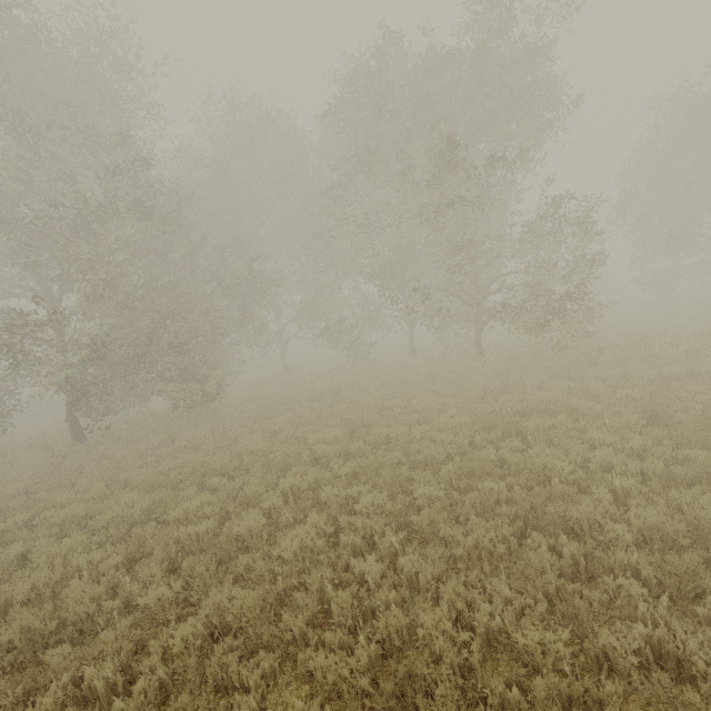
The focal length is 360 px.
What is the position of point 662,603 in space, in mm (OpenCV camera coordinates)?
(3279, 2651, 3795)

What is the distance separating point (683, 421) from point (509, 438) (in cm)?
359

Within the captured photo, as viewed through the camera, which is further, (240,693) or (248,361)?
(248,361)

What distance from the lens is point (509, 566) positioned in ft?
16.5

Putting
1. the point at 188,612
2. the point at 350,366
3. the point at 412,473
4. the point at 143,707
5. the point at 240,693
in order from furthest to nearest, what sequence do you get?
1. the point at 350,366
2. the point at 412,473
3. the point at 188,612
4. the point at 240,693
5. the point at 143,707

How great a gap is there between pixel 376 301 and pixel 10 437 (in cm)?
2592

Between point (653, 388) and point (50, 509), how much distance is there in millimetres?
15813

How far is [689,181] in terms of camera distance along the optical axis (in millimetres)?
18359

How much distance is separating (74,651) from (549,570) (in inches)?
253

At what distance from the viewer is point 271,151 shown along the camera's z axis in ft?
75.0

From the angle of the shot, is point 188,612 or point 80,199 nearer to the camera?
point 188,612

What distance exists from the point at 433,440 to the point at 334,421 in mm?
3810

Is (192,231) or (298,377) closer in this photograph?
(192,231)

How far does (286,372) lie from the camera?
84.2 feet

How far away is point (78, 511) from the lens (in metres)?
8.46

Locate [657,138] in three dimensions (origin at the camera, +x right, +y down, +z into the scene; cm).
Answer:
(1628, -1172, 1919)

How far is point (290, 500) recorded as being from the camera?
7441 millimetres

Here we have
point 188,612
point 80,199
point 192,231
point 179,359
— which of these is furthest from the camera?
point 192,231

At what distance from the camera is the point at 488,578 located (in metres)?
4.52

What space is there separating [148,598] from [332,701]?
3.23 m

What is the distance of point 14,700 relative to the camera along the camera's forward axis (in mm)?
4004

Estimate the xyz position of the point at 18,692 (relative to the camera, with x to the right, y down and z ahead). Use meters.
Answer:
(-3.83, 3.83, 4.04)

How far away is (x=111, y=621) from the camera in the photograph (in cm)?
542
